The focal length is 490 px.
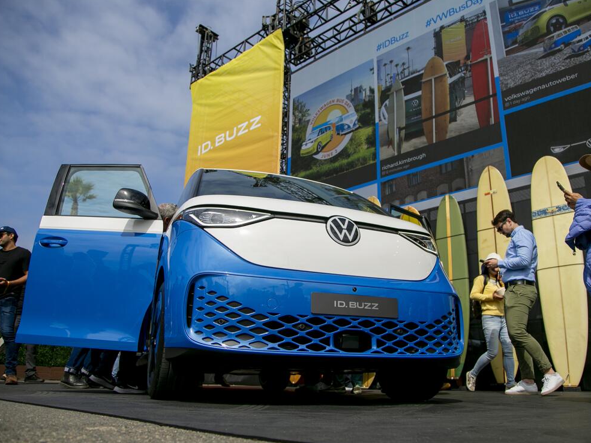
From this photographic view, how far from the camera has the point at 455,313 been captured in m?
2.46

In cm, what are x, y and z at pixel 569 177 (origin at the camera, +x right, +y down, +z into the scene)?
(296, -47, 520)

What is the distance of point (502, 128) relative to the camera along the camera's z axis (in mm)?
5854

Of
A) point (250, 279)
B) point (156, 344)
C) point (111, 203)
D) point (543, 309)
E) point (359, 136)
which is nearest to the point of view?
point (250, 279)

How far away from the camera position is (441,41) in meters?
6.87

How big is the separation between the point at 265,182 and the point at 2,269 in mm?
3170

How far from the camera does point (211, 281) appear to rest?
2.07 metres

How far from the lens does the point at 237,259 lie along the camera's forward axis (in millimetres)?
2105

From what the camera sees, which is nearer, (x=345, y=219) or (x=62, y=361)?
(x=345, y=219)

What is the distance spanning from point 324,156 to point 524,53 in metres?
3.54

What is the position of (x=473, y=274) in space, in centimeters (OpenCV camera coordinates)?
(221, 66, 599)

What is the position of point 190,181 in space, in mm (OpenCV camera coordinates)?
(-652, -250, 3043)

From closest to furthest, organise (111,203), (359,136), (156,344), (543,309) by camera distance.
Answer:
(156,344) → (111,203) → (543,309) → (359,136)

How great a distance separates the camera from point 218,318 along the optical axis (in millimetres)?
2045

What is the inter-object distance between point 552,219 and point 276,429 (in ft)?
16.3

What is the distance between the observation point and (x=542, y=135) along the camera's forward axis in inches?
216

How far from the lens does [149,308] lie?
9.94 feet

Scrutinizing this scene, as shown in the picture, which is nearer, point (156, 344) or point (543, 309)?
point (156, 344)

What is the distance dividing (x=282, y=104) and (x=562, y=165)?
18.5 feet

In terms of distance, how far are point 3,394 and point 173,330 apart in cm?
122

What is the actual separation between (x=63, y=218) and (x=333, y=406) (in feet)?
6.83

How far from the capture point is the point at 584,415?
184 cm

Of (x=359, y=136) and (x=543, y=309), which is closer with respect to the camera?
(x=543, y=309)
